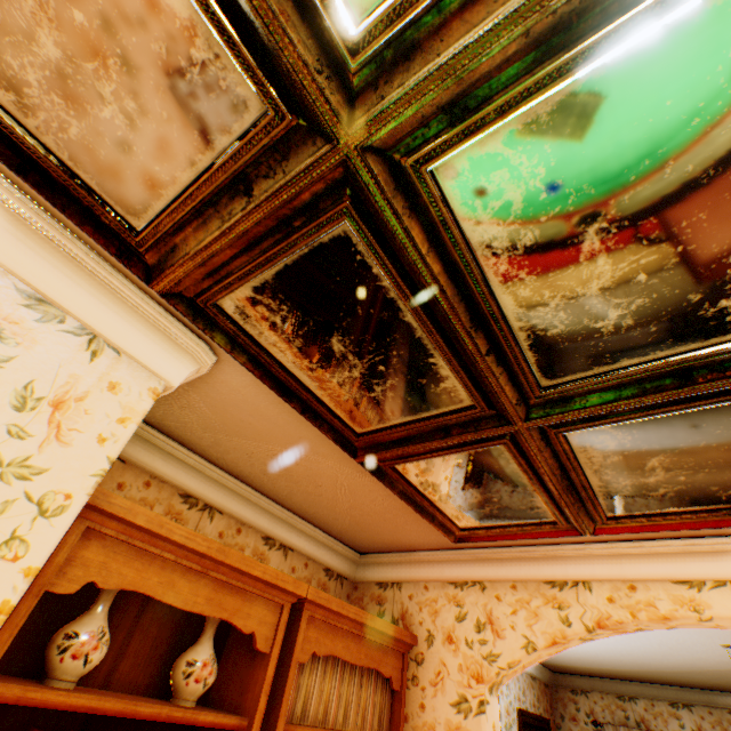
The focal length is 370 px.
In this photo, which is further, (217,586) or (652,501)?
(652,501)

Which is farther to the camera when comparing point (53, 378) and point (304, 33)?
point (53, 378)

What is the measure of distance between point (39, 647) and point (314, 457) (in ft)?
4.90

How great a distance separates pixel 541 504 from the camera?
7.82 ft

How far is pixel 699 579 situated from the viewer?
7.68 feet

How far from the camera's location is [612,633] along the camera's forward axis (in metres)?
2.56

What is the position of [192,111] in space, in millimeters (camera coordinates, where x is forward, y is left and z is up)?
(1025, 485, 713)

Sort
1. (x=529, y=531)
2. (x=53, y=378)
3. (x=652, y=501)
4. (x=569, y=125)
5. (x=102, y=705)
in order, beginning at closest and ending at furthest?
1. (x=569, y=125)
2. (x=53, y=378)
3. (x=102, y=705)
4. (x=652, y=501)
5. (x=529, y=531)

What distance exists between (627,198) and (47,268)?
194 cm

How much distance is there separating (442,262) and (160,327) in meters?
1.23

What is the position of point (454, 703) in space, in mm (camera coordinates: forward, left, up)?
(2660, -644, -2456)

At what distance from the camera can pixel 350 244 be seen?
4.10ft

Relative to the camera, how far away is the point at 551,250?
116cm

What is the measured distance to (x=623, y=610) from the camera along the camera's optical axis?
246cm

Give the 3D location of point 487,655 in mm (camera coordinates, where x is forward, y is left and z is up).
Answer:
(2729, -908, -2161)

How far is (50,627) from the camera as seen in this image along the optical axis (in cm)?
162

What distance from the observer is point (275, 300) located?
1.48 m

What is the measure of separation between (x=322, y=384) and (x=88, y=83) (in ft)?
4.32

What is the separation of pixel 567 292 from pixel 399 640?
9.50 feet

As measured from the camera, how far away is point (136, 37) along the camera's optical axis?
3.03 ft

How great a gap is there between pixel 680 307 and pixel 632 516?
167 centimetres

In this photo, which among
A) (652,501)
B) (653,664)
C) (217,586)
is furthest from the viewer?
(653,664)

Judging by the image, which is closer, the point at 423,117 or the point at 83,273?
the point at 423,117
